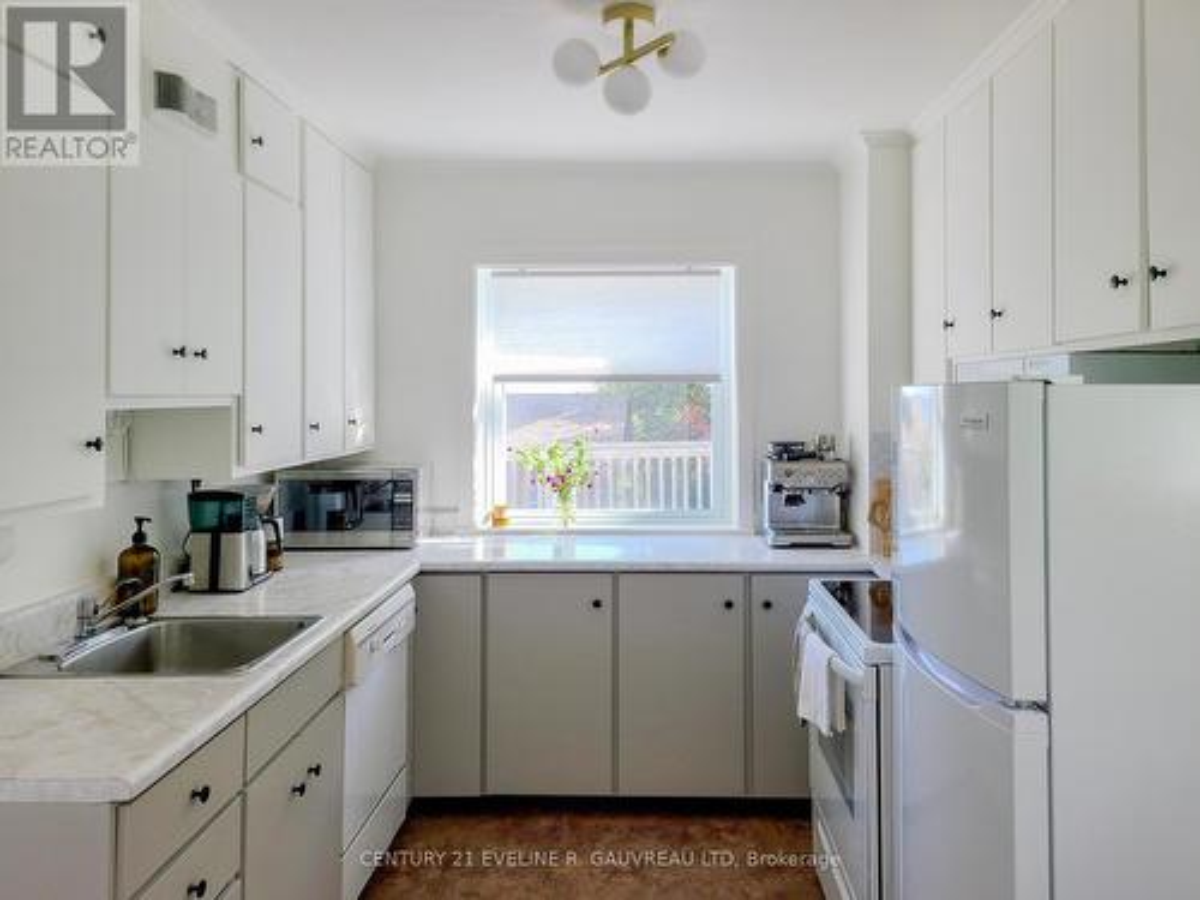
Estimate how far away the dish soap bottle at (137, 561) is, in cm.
212.9
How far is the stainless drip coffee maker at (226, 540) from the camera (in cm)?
233.6
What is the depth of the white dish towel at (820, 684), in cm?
212.1
